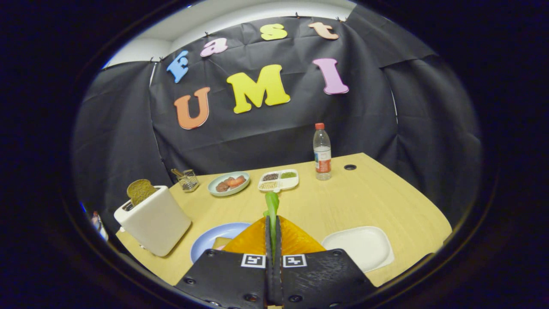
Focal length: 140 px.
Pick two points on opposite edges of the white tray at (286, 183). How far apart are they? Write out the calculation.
True size ~ 16.5 cm
Edges: (258, 182), (298, 178)
Size in the image = sqrt((298 - 258)**2 + (182 - 178)**2) = 40 px
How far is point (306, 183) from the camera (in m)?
0.495
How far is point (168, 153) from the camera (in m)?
0.856
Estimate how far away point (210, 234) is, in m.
0.265
